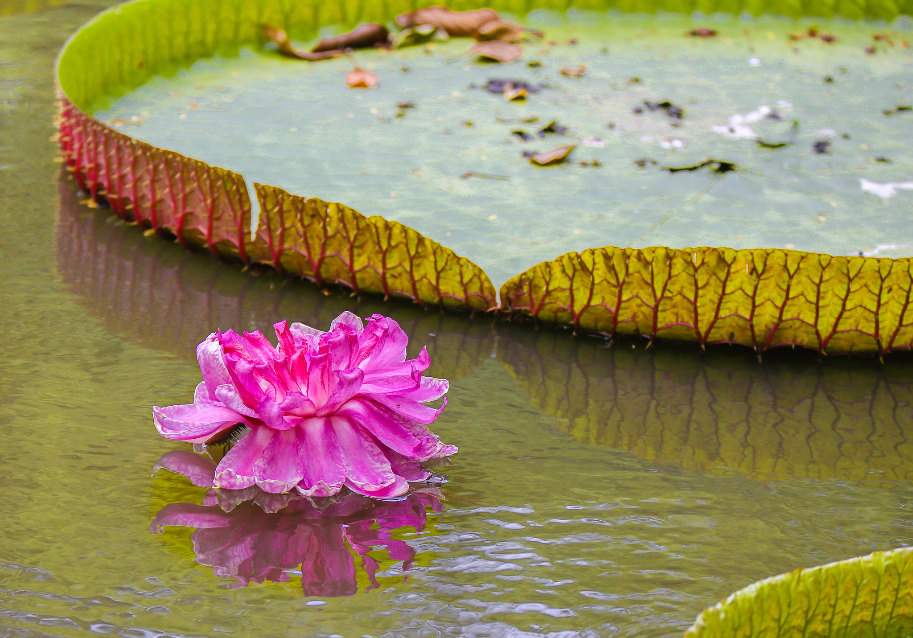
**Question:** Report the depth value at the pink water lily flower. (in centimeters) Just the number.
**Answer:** 101.8

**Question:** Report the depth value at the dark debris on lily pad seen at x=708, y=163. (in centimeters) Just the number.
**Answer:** 158.3

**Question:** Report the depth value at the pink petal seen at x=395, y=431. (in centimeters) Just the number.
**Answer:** 103.7

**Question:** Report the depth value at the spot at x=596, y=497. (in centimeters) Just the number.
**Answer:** 104.0

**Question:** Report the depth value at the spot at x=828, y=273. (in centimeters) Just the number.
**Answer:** 122.6

